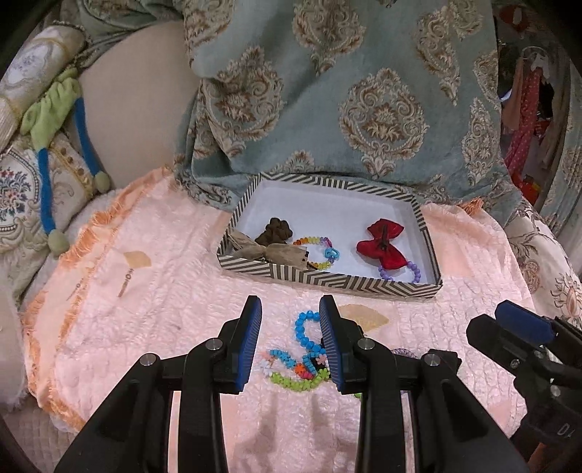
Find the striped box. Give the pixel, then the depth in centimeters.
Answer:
(329,280), 29.2 centimeters

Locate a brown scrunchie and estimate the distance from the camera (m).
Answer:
[278,231], 0.351 m

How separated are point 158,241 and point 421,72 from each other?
2.157ft

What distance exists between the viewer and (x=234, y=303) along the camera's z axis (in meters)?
0.280

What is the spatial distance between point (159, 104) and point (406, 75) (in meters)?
0.616

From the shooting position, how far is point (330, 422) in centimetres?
17.6

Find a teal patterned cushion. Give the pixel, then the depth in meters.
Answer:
(363, 108), 0.393 meters

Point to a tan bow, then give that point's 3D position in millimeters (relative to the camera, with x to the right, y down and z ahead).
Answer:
[273, 250], at (-25, 9, 305)

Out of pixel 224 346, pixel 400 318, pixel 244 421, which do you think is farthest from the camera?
pixel 400 318

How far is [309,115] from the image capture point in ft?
1.370

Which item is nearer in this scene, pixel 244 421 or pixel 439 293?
pixel 244 421

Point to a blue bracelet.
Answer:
(301, 327)

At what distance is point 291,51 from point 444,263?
0.508m

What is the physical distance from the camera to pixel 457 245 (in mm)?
371

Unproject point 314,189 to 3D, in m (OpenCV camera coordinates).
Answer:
(0.048, -0.113, 0.451)

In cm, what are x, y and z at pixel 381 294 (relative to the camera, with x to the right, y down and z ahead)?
(12.9, 7.3, 29.9)

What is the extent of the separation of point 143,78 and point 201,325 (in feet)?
2.075

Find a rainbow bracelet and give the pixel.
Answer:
(320, 241)

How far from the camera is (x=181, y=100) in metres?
0.426

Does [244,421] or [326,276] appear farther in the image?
[326,276]

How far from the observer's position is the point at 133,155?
1.713ft

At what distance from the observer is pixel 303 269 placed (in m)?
0.285

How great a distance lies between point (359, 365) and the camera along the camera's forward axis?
0.069 m
